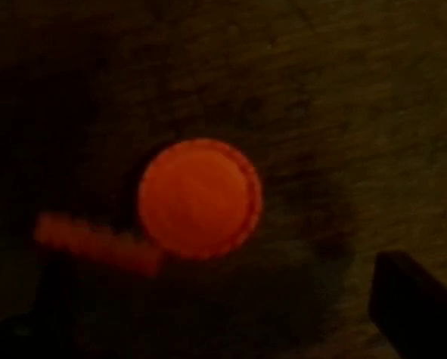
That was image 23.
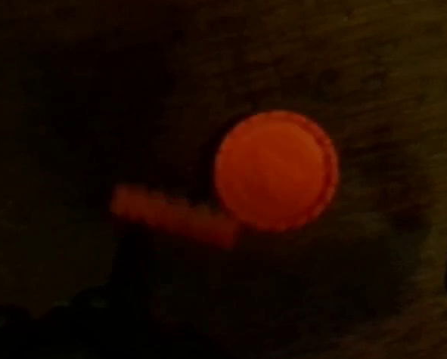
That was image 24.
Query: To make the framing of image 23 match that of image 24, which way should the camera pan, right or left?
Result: left
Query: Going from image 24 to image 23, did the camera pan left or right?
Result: right
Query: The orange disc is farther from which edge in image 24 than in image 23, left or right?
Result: left
